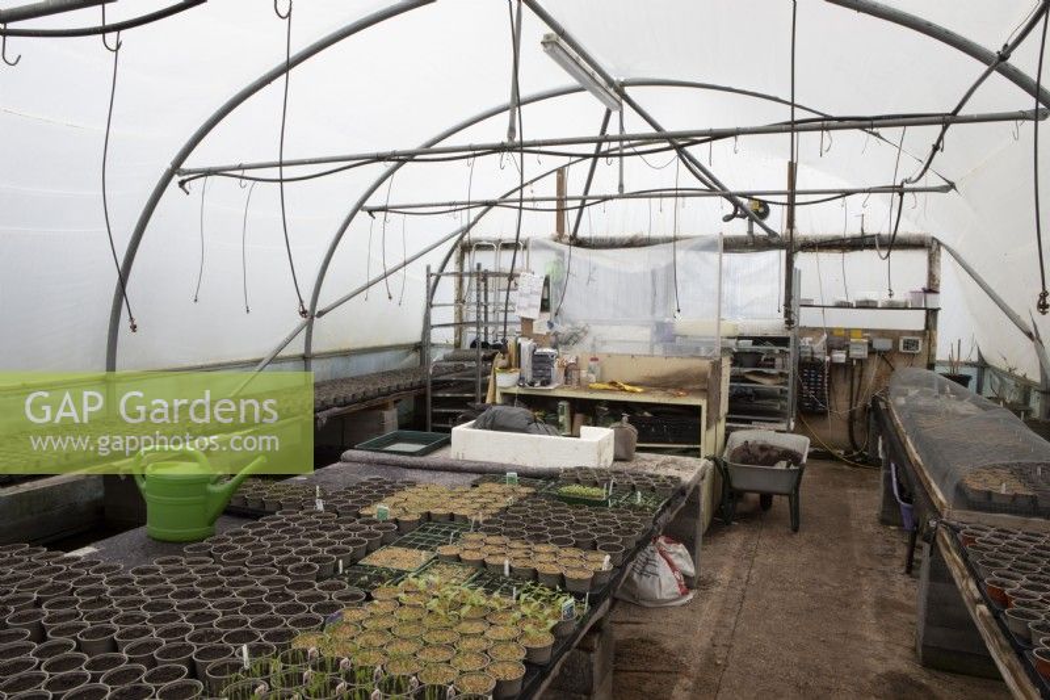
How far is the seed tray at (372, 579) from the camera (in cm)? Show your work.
Opposite edges: (338, 578), (407, 573)
Real size ≈ 21.5 cm
Size in pixels = sqrt((407 - 338)^2 + (578 - 573)^2) = 69 px
Focal length ≈ 720 px
Distance = focal length * real size / size in pixels = 720 * 21.5 / 69 = 224.3 cm
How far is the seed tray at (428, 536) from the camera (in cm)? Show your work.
Opposite edges: (393, 545), (471, 526)
Real size ≈ 29.9 cm
Size in pixels = sqrt((471 - 393)^2 + (545 - 526)^2) = 80 px
Distance = focal length * real size / size in pixels = 720 * 29.9 / 80 = 269.1 cm
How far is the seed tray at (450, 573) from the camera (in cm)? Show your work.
Opposite edges: (420, 569), (474, 576)
Real size ≈ 17.2 cm
Size in pixels = sqrt((474 - 420)^2 + (576 - 569)^2) = 54 px
Distance = focal length * real size / size in pixels = 720 * 17.2 / 54 = 229.3 cm
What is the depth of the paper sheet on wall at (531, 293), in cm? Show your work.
Opposite edges: (531, 272), (525, 318)
Real size ≈ 35.6 cm
Size in pixels = sqrt((531 - 525)^2 + (318 - 272)^2) = 46 px
Distance = focal length * real size / size in pixels = 720 * 35.6 / 46 = 557.2 cm
